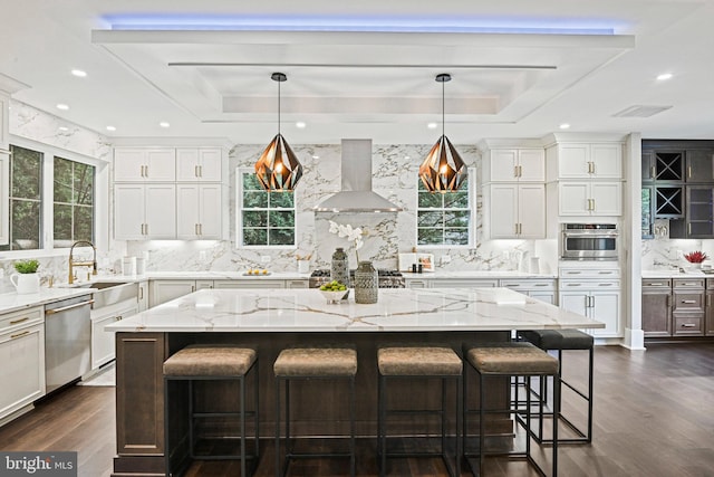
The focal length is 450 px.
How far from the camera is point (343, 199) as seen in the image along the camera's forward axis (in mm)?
5160

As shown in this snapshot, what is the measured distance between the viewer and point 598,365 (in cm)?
486

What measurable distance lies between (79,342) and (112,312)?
65cm

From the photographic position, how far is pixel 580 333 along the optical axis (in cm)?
331

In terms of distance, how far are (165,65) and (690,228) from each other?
659 centimetres

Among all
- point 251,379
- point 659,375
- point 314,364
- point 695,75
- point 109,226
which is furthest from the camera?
point 109,226

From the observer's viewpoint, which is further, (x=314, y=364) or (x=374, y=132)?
(x=374, y=132)

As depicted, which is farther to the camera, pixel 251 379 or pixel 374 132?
pixel 374 132

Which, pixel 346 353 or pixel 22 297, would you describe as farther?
pixel 22 297

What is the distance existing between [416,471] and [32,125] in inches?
186

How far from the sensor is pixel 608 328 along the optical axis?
5.72 m

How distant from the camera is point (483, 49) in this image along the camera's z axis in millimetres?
2961

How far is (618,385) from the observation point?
4.22m

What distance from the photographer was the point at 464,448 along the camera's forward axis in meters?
2.89

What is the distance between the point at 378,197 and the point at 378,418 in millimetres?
2985

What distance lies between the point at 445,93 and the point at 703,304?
178 inches

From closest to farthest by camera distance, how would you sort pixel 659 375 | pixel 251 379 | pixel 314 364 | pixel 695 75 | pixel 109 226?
pixel 314 364 < pixel 251 379 < pixel 695 75 < pixel 659 375 < pixel 109 226

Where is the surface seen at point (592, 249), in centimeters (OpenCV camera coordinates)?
(299, 14, 565)

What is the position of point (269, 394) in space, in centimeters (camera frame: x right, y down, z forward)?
(-60, 106, 304)

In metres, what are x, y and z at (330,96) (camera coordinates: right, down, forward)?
(-0.26, -1.40, 4.40)

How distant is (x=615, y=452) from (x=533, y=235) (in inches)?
136

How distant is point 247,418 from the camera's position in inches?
120

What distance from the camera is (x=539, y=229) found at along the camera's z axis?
5988 millimetres
